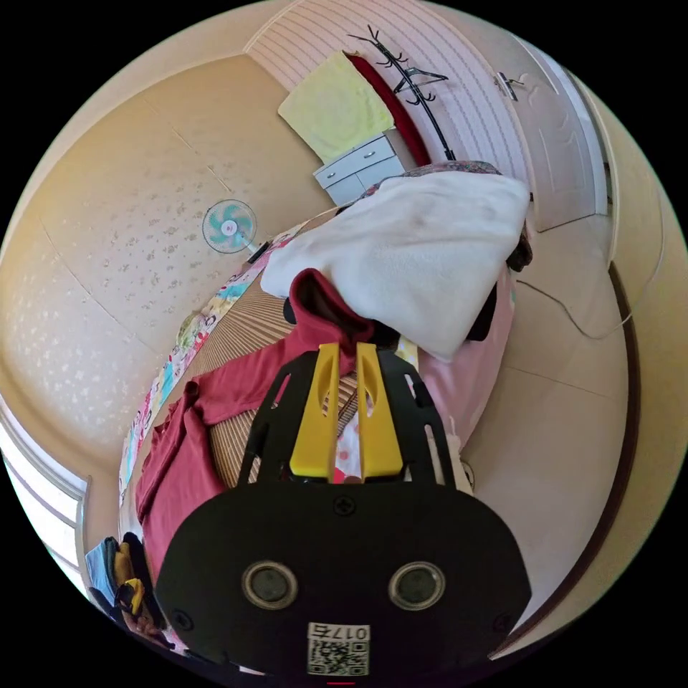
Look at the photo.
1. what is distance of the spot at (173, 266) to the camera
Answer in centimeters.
121.4 cm.
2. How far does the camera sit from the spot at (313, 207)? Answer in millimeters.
1937 mm.
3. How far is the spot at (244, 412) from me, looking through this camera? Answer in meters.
0.341 m.
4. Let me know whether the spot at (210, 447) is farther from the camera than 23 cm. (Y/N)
Y.
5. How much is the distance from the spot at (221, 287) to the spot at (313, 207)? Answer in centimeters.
135.6 cm.
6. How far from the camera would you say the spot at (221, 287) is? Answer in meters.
1.560 m.
